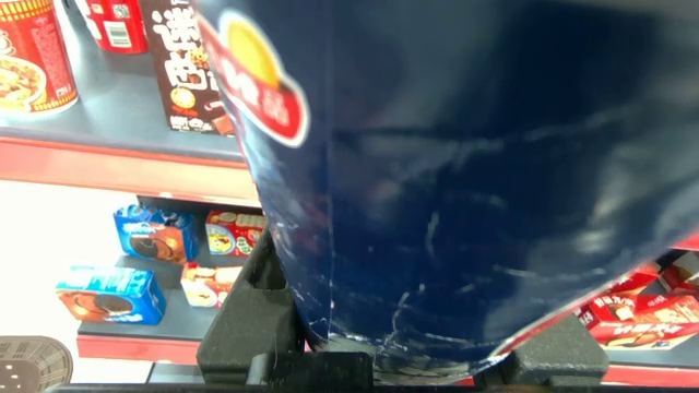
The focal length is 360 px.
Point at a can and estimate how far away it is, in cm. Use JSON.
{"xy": [37, 83], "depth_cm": 31.7}
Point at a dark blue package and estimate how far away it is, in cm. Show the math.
Location: (156, 230)
Endpoints: (117, 227), (196, 240)
Span in the image = sqrt((196 - 117)^2 + (240 - 227)^2) = 80 px
True span: about 14.1 cm
Distance = focal length * true span / span in the image = 360 * 14.1 / 80 = 63.5 cm
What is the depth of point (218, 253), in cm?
71.3
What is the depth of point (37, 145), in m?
0.313
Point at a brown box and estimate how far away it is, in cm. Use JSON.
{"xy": [194, 114], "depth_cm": 33.5}
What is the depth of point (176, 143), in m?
0.334
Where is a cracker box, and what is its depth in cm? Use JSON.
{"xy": [105, 294], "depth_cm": 54.2}
